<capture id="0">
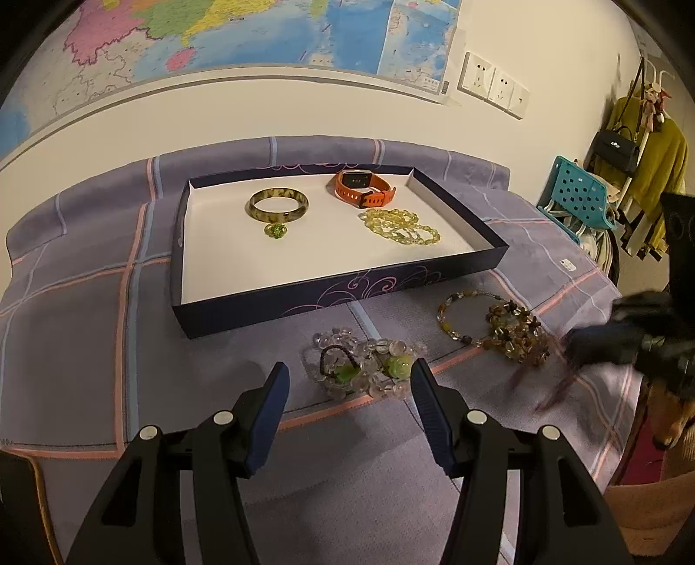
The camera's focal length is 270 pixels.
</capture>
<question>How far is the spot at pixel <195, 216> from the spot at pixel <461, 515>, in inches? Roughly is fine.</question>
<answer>12 inches</answer>
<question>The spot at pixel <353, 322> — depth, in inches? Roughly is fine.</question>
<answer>7 inches</answer>
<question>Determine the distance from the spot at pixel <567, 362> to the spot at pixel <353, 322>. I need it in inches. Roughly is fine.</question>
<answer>8 inches</answer>
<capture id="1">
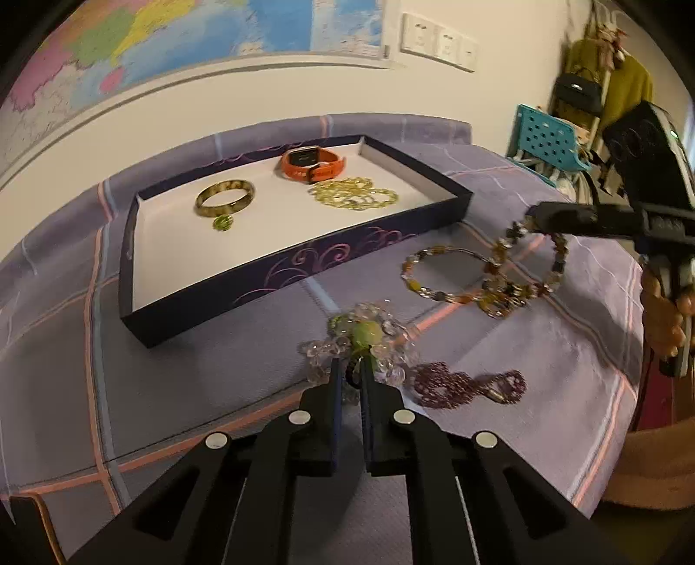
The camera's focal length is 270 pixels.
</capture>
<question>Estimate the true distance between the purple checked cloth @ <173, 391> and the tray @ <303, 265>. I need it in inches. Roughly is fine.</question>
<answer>4 inches</answer>
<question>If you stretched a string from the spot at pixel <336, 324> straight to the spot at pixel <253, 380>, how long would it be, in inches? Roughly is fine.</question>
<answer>2 inches</answer>
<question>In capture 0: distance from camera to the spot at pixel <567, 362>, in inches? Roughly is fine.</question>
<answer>7 inches</answer>
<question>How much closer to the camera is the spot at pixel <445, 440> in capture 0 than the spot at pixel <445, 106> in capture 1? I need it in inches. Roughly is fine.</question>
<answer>15 inches</answer>
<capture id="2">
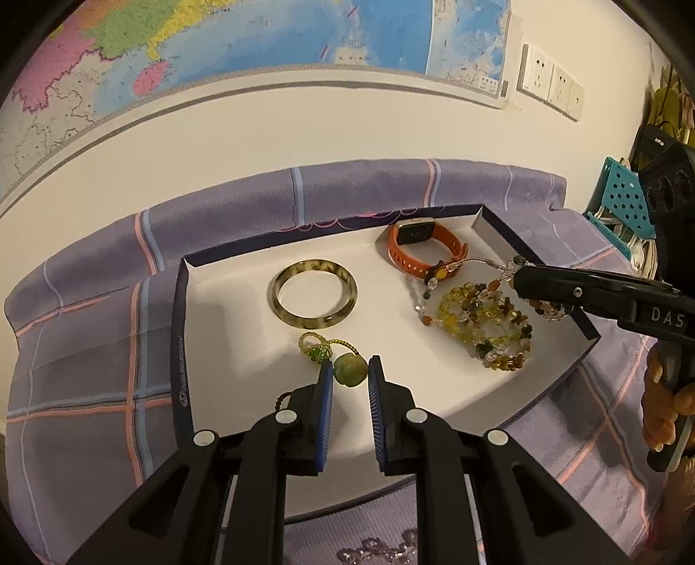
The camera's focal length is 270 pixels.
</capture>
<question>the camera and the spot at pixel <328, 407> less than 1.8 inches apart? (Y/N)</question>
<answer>N</answer>
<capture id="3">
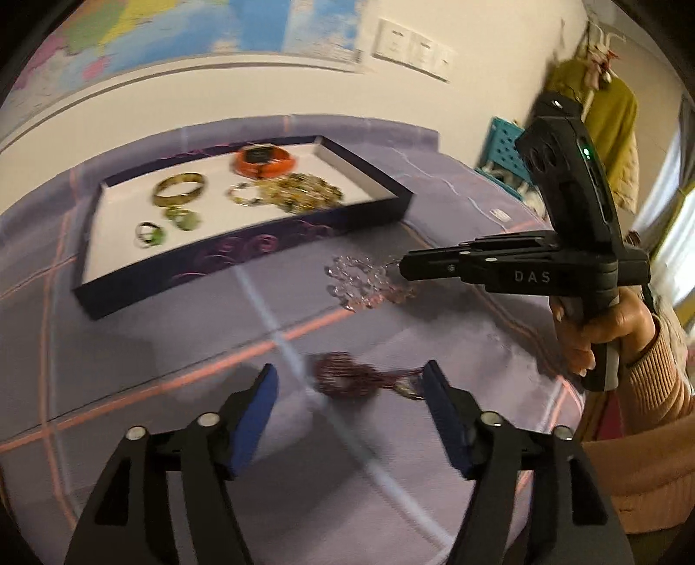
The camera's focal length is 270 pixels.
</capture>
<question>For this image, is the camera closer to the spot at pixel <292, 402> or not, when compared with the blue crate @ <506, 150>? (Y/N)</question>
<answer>Y</answer>
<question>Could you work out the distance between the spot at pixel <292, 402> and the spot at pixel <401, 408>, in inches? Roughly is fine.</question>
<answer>2 inches</answer>
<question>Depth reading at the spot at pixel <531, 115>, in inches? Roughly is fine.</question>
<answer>31 inches</answer>
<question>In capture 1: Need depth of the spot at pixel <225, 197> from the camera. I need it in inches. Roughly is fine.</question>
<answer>9 inches</answer>
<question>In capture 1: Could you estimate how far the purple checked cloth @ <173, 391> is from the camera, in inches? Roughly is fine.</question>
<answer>5 inches</answer>
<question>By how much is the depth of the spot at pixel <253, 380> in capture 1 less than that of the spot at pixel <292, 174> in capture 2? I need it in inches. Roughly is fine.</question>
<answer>5 inches</answer>
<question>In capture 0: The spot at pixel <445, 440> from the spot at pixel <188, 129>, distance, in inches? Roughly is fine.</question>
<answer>16 inches</answer>
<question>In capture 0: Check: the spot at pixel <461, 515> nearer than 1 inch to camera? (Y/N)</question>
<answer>N</answer>
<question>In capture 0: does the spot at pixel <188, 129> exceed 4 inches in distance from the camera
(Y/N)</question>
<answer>Y</answer>
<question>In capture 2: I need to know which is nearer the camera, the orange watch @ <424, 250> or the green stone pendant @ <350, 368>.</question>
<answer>the green stone pendant</answer>
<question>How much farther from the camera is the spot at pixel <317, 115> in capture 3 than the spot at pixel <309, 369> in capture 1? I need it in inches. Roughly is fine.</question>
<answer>10 inches</answer>
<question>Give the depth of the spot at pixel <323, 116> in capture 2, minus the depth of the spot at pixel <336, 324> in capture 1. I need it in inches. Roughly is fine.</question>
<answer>3 inches</answer>
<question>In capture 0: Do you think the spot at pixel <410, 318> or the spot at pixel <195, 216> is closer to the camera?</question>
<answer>the spot at pixel <410, 318></answer>
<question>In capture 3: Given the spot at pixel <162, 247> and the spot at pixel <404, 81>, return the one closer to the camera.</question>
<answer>the spot at pixel <162, 247></answer>
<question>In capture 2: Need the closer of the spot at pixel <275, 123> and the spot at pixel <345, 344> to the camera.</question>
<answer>the spot at pixel <345, 344></answer>
